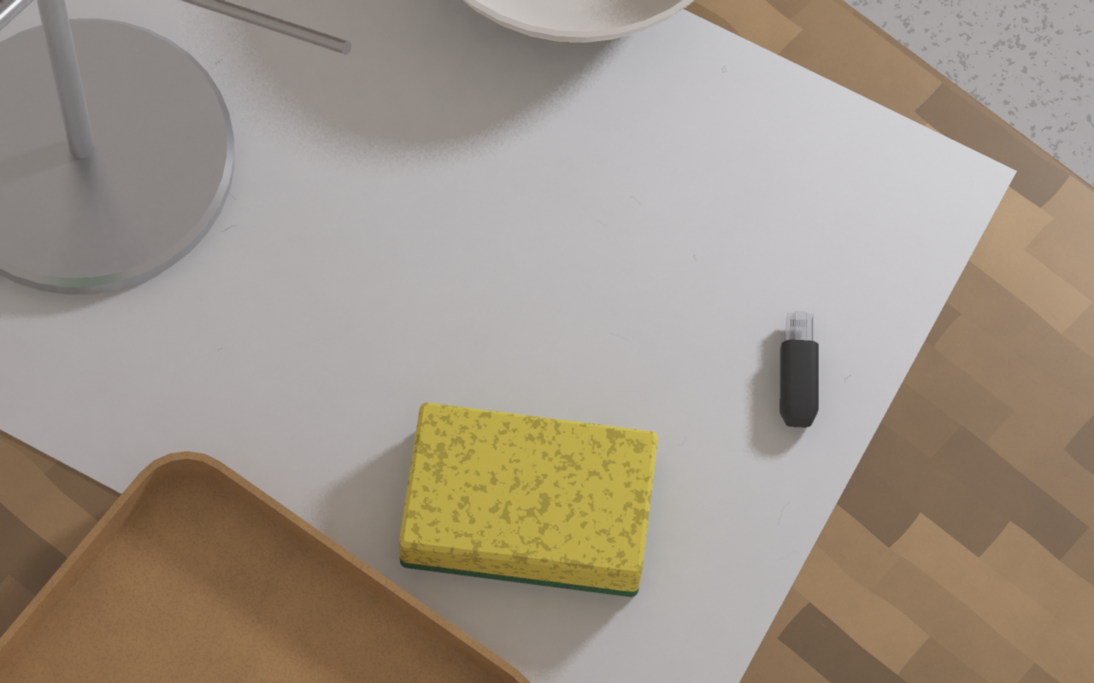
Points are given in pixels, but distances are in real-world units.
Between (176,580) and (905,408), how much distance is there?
13.09 inches

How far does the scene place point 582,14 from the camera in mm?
1499

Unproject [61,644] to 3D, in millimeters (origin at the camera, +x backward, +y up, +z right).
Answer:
(-1367, -130, -208)

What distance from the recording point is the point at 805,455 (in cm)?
141.8

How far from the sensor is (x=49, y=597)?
1.359 m

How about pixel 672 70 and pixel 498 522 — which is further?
pixel 672 70

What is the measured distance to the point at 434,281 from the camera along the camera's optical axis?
4.745 feet

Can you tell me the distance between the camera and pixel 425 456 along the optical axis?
1381 mm

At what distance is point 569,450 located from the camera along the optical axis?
54.49 inches

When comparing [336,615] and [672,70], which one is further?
[672,70]

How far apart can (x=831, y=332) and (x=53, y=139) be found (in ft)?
1.192

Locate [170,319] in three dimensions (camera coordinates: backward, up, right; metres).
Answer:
(-1.434, 0.010, -0.169)

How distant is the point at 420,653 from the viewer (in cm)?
137.1

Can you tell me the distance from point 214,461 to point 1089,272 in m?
0.408

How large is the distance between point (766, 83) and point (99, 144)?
31.0 centimetres

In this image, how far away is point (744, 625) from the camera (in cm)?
138.5

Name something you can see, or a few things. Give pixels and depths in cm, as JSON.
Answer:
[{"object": "plug", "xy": [799, 371], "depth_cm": 141.8}]

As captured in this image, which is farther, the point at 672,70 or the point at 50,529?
the point at 672,70
